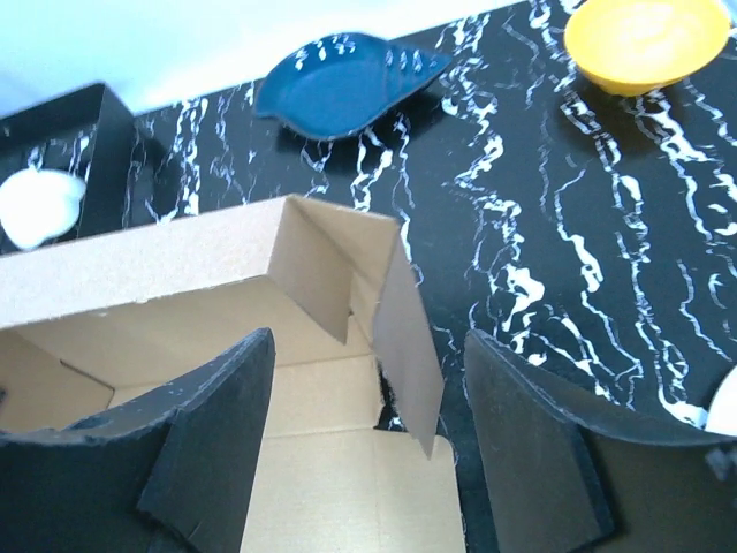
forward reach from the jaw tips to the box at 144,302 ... 5 cm.
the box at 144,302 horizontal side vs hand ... Left.
